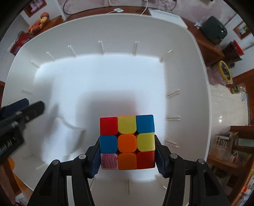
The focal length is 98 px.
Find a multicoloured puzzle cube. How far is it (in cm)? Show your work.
Pixel: (127, 140)
Endpoints: (99, 144), (154, 141)
Span in the image = √((154 − 99)² + (144 − 141)²) = 55 px
Real span ≈ 5.2 cm
Distance from the camera = focal length × real span / span in the image = 98 × 5.2 / 55 = 9.3 cm
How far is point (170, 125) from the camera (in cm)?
13.8
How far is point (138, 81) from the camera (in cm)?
15.2
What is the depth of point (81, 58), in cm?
14.9
